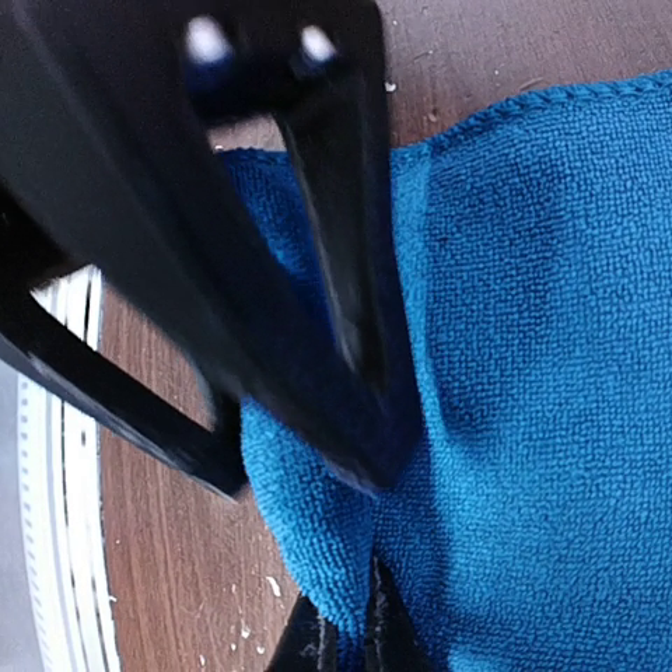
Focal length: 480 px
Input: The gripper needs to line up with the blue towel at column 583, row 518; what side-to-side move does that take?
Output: Right 4.0 cm.
